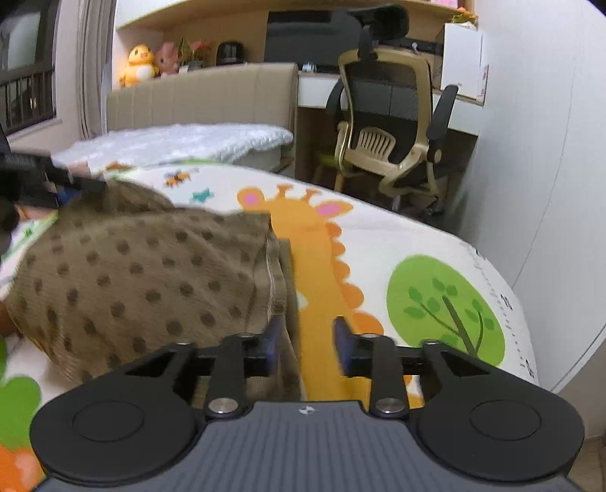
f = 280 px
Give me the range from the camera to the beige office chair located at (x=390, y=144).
99.2 cm.

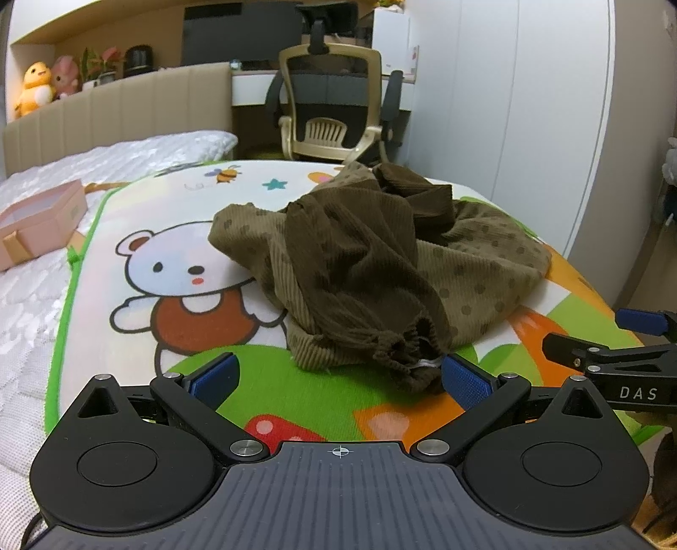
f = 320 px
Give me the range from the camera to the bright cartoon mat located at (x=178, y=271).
29.7 cm.

